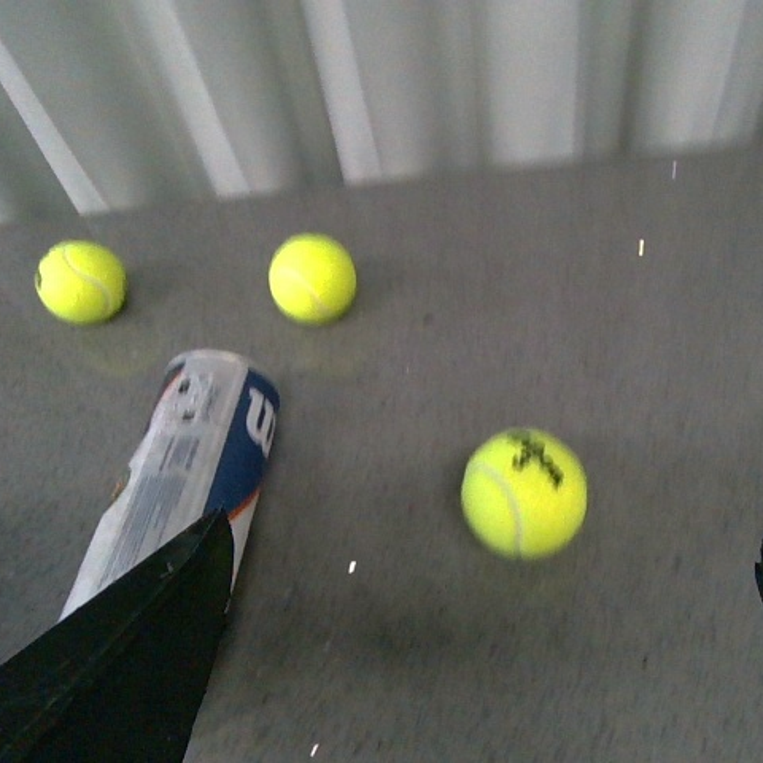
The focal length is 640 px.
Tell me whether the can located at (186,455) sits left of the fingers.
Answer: Yep.
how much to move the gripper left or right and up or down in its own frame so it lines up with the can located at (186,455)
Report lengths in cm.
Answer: 14.4 cm left, then 13.5 cm down.
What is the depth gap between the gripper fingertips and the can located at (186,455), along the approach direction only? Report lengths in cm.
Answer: 20.5 cm.
